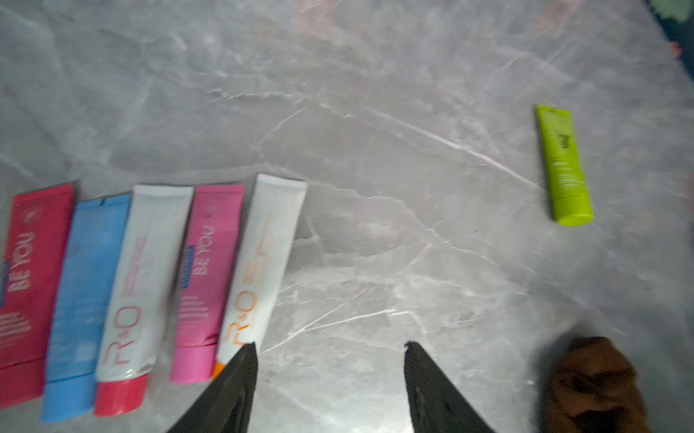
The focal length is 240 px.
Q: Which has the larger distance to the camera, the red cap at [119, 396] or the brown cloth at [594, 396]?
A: brown cloth
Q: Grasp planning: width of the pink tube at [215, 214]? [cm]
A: 3.5
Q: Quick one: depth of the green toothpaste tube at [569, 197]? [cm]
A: 25.6
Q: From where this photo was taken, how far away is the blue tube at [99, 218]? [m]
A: 0.194
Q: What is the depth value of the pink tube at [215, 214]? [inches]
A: 8.2
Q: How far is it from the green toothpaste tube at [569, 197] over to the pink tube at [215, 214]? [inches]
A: 14.0
